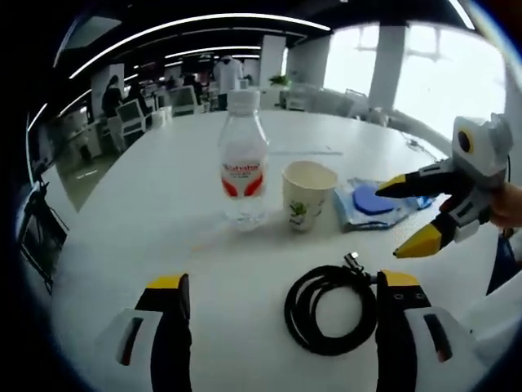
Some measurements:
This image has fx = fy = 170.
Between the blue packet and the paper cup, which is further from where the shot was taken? blue packet
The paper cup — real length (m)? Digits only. 0.089
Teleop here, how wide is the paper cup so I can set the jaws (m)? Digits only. 0.057
